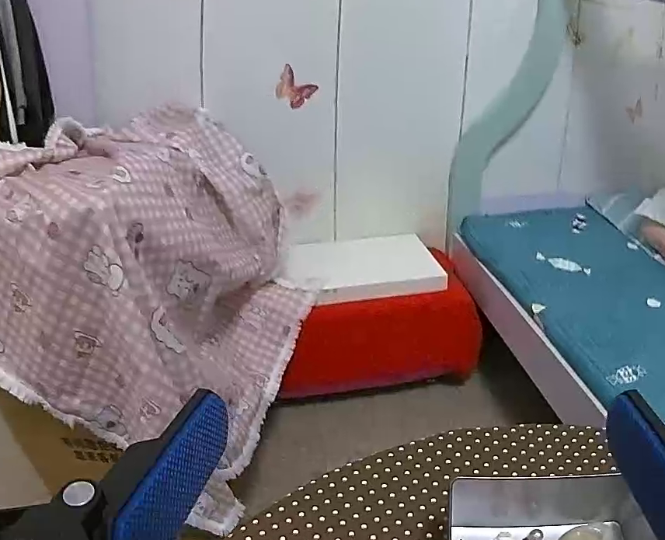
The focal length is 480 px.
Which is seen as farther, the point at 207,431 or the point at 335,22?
the point at 335,22

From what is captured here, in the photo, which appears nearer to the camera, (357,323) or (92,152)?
(92,152)

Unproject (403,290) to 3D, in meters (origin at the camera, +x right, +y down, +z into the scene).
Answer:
(0.195, 0.058, 1.302)

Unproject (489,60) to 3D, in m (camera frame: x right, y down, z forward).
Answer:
(0.470, -0.657, 1.332)

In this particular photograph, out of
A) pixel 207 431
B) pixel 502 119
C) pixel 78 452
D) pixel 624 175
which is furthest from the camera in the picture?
pixel 624 175

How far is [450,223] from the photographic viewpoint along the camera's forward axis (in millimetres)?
1554

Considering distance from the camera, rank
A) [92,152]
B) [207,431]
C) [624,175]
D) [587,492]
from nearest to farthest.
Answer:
[207,431] → [587,492] → [92,152] → [624,175]

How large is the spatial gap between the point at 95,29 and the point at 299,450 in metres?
1.324

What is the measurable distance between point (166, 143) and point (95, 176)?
0.971 feet

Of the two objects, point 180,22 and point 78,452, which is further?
point 180,22

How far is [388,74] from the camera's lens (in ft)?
4.359

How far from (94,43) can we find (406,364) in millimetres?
1323

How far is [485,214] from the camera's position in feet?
5.098

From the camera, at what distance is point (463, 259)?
147.6 cm

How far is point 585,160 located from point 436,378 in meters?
0.940

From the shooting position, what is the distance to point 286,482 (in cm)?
115.0

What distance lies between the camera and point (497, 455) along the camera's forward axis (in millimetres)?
373

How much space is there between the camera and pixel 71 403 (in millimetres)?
764

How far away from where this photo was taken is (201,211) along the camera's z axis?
3.233 ft

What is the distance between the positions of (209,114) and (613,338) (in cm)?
122.7

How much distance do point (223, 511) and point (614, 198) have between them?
5.255 ft

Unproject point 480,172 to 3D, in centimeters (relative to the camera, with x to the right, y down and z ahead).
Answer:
(47.6, -32.1, 147.7)

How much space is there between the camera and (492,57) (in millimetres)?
1325
